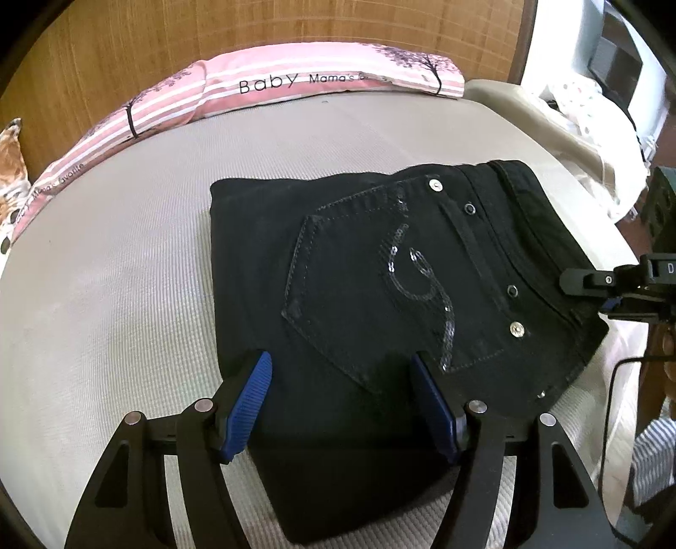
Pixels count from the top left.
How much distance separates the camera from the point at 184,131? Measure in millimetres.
About 300 mm
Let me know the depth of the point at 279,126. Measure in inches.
About 11.7 in
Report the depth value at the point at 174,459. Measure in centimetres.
About 10.6 cm
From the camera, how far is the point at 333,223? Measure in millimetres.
About 141 mm
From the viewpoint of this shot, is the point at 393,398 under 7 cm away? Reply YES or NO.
NO
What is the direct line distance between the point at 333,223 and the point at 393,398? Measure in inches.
About 3.8 in
